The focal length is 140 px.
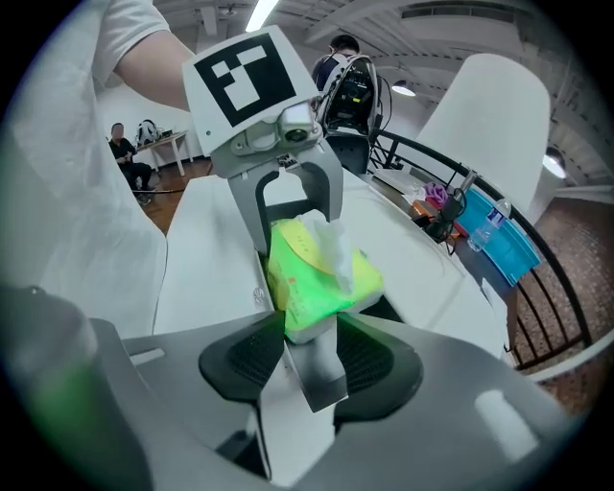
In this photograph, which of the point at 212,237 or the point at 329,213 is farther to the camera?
the point at 212,237

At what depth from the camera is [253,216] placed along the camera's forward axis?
5.41 inches

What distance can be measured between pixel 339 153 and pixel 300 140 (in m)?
0.675

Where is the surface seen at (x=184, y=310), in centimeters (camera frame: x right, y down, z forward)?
(-17.1, 9.3, 15.4)

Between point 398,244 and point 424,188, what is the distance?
53.6 cm

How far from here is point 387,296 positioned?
0.129 metres

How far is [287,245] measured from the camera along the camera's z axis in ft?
0.440

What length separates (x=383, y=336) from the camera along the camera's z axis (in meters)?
0.063

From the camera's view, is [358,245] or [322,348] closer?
[322,348]

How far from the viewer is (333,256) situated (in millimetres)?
119

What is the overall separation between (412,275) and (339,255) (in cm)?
10.4

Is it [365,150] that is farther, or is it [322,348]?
[365,150]

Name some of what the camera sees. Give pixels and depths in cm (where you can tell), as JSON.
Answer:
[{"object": "pack", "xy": [307, 279], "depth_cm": 11.0}, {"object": "seated person", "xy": [126, 154]}, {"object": "sheet", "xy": [331, 252], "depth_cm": 12.0}]

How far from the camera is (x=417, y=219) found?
275 mm

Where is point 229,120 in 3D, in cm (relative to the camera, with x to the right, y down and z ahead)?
(-5.5, -8.6, 7.6)

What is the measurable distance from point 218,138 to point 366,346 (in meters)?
0.164

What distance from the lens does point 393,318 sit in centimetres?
12.2

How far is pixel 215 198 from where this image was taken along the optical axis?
329 mm
